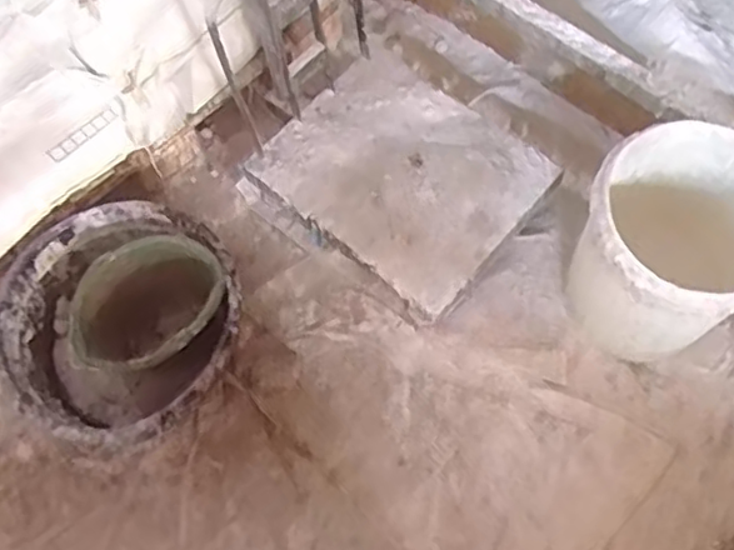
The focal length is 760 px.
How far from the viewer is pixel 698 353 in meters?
1.446

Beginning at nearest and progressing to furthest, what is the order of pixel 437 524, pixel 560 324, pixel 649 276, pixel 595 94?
pixel 649 276
pixel 437 524
pixel 560 324
pixel 595 94

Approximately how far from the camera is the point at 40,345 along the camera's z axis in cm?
141.5

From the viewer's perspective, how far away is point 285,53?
1.638m

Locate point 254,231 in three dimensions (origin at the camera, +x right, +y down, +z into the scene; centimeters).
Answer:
(-23.4, -9.0, 158.5)

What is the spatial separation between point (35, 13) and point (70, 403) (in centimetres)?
66.3

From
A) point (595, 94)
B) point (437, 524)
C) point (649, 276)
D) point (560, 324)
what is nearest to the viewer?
point (649, 276)

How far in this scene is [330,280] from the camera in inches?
60.16

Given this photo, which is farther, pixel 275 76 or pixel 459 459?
pixel 275 76

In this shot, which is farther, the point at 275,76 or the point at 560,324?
the point at 275,76

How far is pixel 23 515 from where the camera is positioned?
1353mm

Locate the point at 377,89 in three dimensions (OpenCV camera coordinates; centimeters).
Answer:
(2.3, -40.7, 165.2)

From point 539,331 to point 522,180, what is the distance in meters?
0.296

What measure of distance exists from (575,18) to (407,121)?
454mm

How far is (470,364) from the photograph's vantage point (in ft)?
4.717

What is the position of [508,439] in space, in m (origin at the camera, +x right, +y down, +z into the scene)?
(0.255, 0.296, 1.367)

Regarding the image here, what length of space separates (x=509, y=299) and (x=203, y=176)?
71.8 centimetres

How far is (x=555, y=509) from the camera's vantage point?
51.46 inches

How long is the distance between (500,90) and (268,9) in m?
0.584

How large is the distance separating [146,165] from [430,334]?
67.7cm

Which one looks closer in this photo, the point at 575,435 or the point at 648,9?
the point at 575,435

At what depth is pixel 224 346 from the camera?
4.368ft

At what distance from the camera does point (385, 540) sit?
4.255ft
